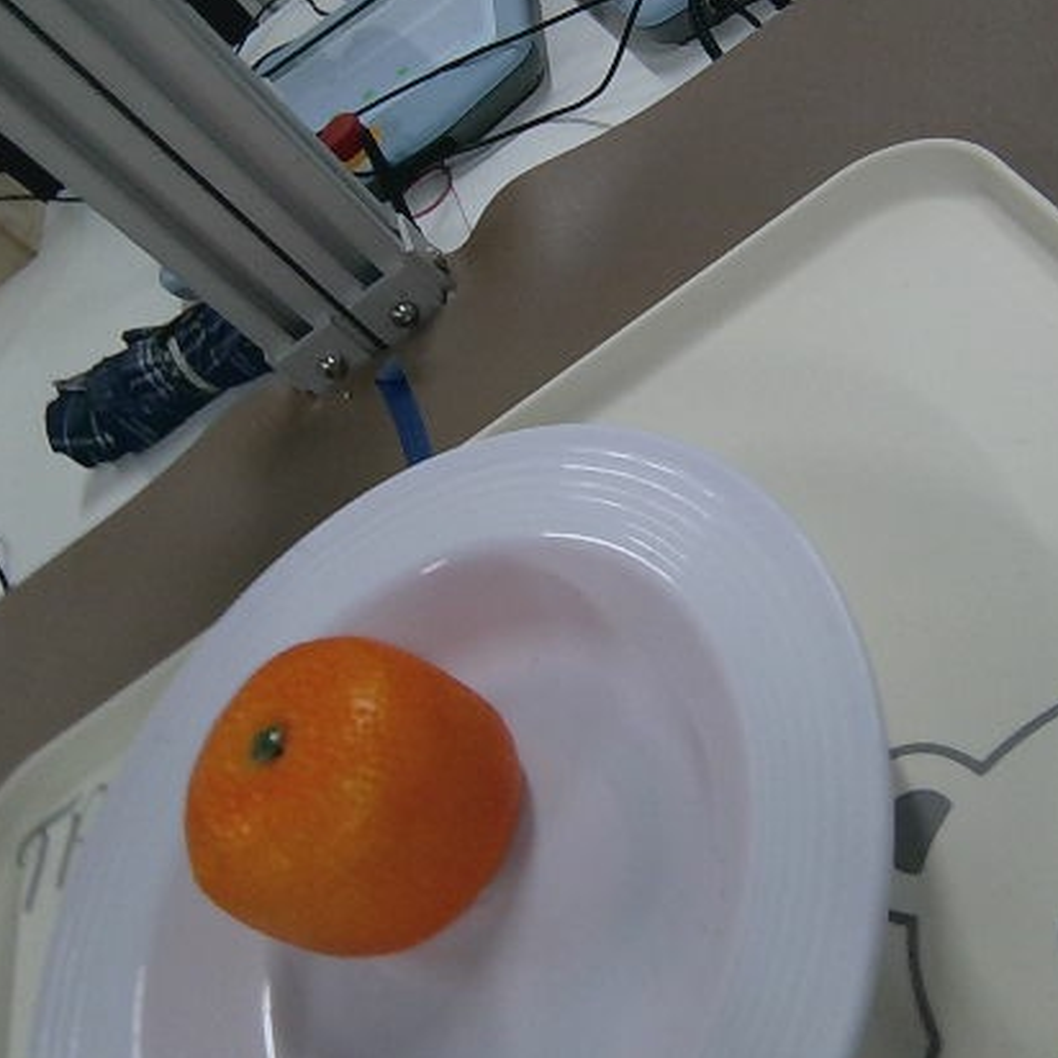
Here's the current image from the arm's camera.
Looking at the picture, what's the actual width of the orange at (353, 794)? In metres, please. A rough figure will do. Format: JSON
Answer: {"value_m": 0.07}
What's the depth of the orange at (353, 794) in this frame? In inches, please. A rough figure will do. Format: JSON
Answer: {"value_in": 10}
